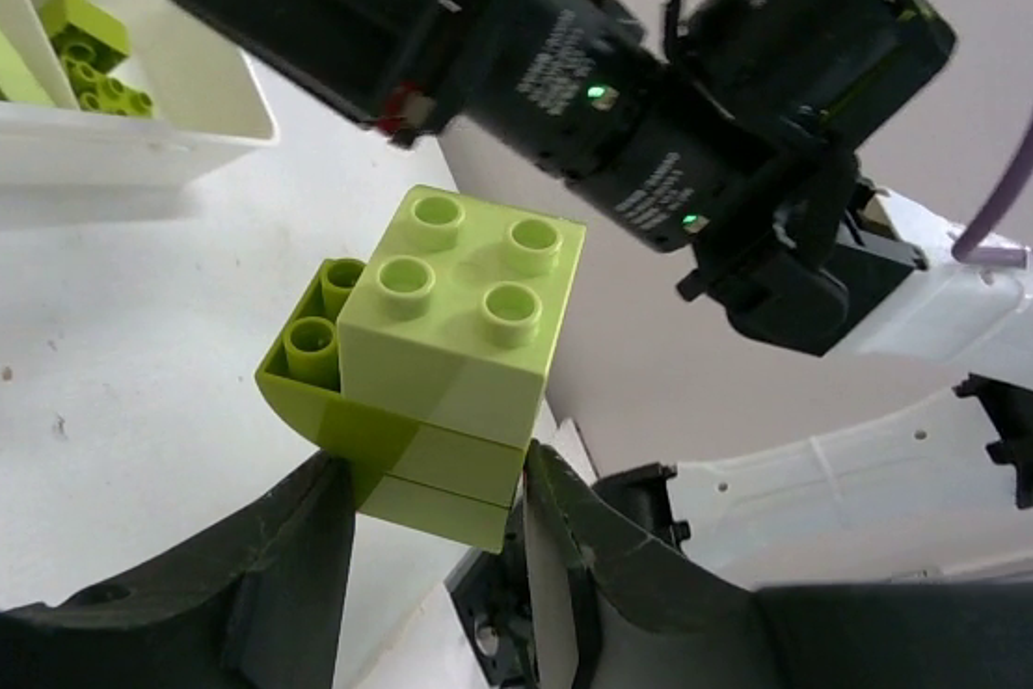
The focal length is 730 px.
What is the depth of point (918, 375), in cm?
71.3
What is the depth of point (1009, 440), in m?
0.408
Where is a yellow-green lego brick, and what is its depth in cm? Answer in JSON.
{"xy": [451, 317], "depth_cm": 11.0}
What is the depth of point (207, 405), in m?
0.355
